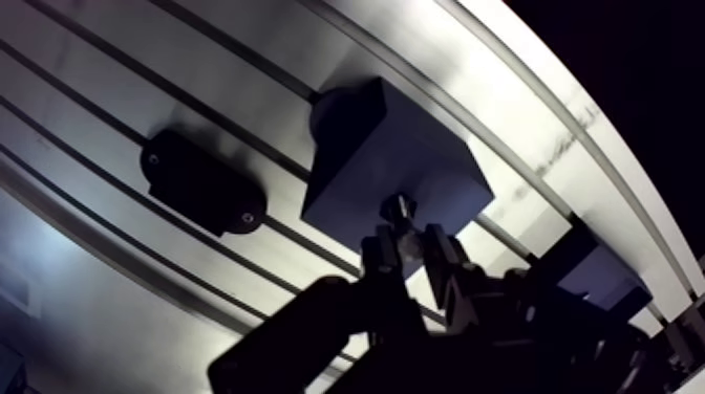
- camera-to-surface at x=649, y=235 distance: 0.29 m
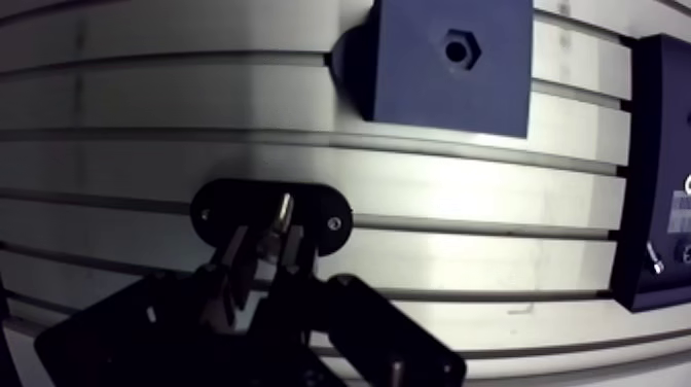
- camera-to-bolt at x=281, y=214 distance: 0.20 m
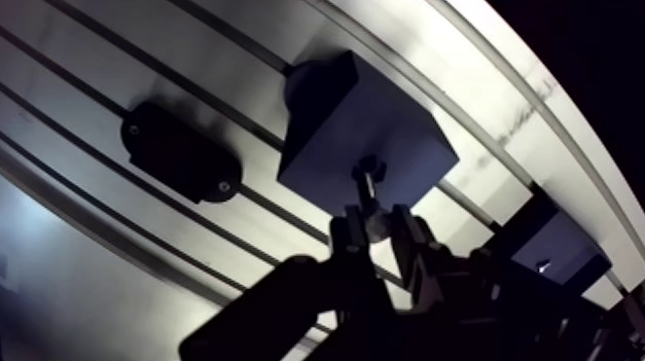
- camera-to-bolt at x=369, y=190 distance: 0.20 m
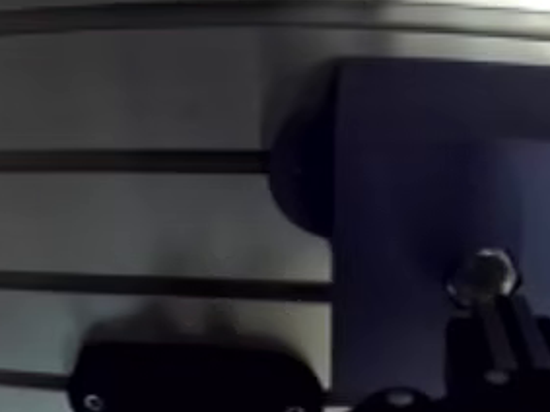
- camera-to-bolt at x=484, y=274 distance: 0.18 m
